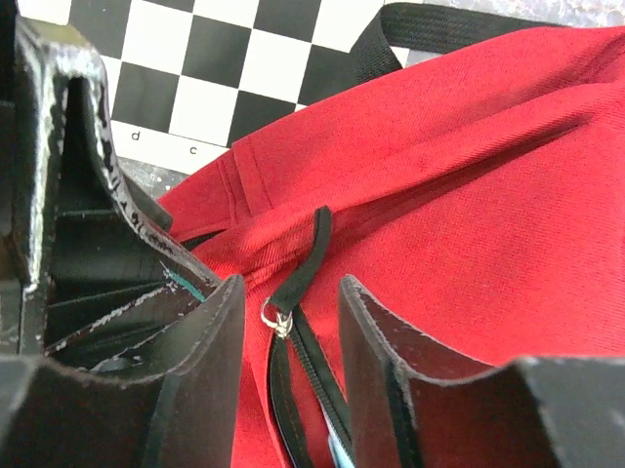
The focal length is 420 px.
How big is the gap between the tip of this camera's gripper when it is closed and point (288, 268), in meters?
0.03

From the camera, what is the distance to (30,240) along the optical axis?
0.09m

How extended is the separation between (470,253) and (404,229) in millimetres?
28

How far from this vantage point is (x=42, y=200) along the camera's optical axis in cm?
8.2

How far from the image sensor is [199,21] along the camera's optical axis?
253 millimetres

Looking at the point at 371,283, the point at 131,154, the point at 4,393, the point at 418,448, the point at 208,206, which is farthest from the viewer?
the point at 131,154

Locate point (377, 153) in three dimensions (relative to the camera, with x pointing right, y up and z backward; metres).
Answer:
(0.030, 0.038, -0.199)

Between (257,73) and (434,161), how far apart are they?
136 millimetres

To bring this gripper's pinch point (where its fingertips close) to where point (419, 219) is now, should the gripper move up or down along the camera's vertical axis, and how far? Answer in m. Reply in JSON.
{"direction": "up", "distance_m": 0.023}

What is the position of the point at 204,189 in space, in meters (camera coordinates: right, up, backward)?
(-0.056, 0.023, -0.218)

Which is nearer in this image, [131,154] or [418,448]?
[418,448]

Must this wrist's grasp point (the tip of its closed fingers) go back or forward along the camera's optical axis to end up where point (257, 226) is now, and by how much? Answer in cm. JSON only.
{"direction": "forward", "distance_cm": 3.1}

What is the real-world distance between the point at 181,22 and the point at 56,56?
21.0 centimetres

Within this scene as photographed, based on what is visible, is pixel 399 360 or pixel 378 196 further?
pixel 378 196

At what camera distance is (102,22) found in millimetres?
250

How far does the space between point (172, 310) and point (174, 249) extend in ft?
0.10

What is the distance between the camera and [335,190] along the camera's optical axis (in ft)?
0.59

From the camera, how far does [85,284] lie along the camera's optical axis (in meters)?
0.12

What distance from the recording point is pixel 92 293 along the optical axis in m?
0.12

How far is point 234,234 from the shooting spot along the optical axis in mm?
181

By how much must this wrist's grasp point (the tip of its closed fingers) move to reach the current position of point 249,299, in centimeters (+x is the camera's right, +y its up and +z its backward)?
(-2.0, -1.1, -3.0)

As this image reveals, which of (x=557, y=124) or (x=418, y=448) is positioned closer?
(x=418, y=448)

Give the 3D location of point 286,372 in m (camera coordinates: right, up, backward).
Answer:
(-0.011, -0.057, -0.171)

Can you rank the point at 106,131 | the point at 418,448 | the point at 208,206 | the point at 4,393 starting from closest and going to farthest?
1. the point at 4,393
2. the point at 418,448
3. the point at 106,131
4. the point at 208,206

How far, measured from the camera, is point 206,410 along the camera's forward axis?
8.0cm

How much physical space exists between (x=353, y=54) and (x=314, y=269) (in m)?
0.15
